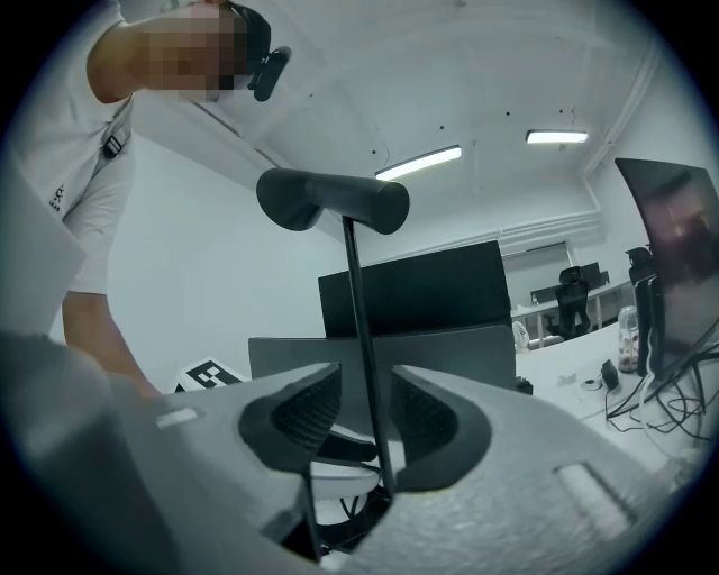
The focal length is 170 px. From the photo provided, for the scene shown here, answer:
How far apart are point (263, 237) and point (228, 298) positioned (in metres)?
0.792

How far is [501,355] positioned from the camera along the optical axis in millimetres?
234

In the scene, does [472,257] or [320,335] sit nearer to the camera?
[472,257]

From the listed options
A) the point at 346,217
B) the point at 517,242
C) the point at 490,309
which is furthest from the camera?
the point at 517,242

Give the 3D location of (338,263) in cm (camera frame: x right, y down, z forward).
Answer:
(-43.9, -35.9, 304.2)

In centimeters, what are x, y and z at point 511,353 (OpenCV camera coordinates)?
(25.9, 12.2, 22.6)

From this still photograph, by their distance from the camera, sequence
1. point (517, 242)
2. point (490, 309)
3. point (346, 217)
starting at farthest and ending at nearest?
point (517, 242) → point (490, 309) → point (346, 217)

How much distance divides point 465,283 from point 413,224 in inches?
125.93

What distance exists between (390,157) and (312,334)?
114.69 inches

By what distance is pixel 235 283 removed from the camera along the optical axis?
1288 mm

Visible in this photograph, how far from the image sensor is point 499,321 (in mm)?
407

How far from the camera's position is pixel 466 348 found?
0.866 ft

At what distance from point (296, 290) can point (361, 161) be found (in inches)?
90.15

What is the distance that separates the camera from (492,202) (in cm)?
263.3

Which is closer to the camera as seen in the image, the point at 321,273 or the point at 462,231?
the point at 321,273

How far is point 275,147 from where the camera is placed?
1987 mm

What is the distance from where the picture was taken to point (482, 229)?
106.69 inches

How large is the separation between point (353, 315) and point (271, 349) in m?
0.307

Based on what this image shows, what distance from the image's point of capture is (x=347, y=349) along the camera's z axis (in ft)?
1.211

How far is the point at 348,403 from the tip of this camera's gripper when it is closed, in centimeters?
34.3

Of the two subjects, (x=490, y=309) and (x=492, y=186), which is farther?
(x=492, y=186)

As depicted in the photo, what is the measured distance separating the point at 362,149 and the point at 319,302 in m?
2.414

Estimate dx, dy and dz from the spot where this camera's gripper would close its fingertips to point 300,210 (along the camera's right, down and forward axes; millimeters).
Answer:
(-94, -170, 145)

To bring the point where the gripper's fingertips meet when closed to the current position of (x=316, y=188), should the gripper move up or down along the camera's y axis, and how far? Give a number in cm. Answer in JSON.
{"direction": "up", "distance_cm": 17.4}

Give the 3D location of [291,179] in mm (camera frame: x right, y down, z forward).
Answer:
(-111, -162, 228)

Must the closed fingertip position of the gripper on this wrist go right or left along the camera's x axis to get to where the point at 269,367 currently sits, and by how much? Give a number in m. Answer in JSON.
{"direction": "left", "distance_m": 0.322}

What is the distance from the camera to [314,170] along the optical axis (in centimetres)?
253.3
